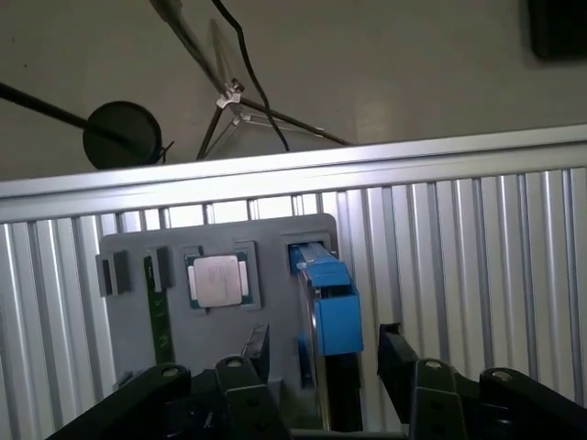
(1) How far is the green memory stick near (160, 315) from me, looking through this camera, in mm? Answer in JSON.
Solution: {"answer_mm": 304}
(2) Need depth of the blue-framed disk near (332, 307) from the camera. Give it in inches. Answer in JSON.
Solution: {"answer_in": 6.5}
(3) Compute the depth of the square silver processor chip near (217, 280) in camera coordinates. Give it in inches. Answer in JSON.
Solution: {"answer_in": 11.9}
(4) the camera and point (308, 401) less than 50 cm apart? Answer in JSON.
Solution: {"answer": true}
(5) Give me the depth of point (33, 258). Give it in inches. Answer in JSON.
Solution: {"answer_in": 12.7}
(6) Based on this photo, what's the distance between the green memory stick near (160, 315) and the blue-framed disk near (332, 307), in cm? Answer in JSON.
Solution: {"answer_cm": 19.5}
